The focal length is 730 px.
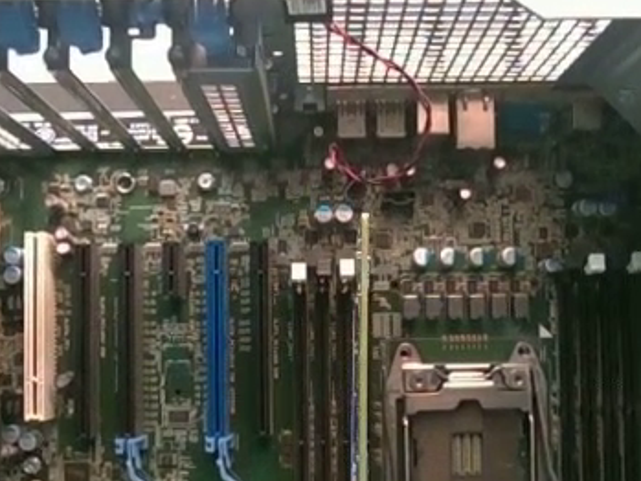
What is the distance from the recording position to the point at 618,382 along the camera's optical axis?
33.5 cm

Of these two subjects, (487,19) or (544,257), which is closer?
(487,19)

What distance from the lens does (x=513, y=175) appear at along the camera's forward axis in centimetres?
35.1

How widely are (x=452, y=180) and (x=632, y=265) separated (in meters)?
0.091

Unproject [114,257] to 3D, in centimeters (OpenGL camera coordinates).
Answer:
(-9.7, -0.9, -34.4)

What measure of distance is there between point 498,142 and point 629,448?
0.158m

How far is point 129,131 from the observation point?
31.7 centimetres

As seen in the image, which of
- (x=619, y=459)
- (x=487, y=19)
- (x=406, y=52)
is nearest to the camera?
(x=487, y=19)

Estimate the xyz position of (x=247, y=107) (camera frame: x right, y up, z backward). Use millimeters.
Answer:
(-28, 51, -284)

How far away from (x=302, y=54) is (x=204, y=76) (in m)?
0.051

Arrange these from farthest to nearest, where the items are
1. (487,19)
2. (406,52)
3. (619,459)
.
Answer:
(619,459), (406,52), (487,19)

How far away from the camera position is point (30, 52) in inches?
9.47

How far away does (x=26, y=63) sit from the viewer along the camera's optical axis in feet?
0.806

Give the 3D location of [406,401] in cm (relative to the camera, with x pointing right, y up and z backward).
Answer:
(4.0, -7.4, -32.8)

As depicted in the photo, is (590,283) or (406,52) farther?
(590,283)

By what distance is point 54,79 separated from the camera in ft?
0.836

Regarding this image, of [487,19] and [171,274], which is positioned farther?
[171,274]

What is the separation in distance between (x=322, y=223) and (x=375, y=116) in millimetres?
55

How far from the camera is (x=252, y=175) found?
13.80 inches

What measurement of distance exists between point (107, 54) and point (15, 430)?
0.602ft

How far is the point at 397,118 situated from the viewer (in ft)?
1.109

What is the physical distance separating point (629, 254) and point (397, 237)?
0.353 feet

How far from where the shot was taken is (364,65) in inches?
11.80
